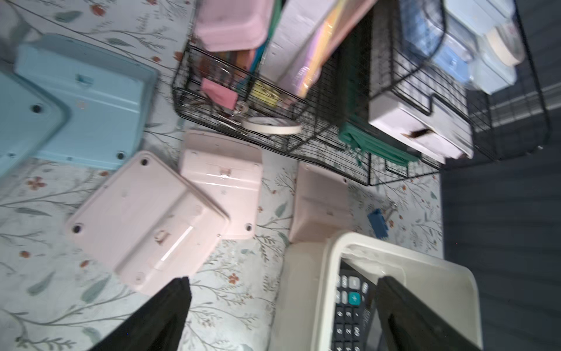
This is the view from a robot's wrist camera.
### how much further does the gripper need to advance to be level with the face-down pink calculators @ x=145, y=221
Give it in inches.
Approximately 4.6 in.

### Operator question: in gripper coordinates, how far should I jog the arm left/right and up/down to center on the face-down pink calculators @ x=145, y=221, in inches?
It's 6.1 in to the left and 2.3 in down.

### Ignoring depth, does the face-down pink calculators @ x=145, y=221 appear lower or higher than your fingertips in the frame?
The face-down pink calculators @ x=145, y=221 is higher in the frame.

